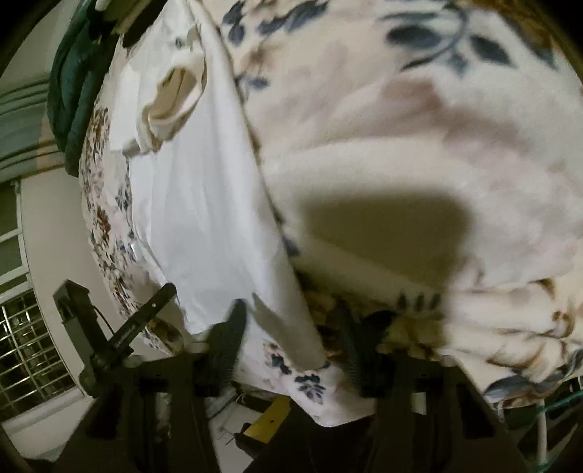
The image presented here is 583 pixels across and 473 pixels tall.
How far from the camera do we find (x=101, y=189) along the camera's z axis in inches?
18.30

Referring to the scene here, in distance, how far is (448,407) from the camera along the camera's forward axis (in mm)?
42

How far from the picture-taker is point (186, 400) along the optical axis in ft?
0.17

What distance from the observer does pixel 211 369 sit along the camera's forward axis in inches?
2.83

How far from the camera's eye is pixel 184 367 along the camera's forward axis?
0.220 feet

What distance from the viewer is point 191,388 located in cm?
5.8

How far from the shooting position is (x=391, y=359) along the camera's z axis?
0.237 ft

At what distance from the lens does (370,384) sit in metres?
0.06
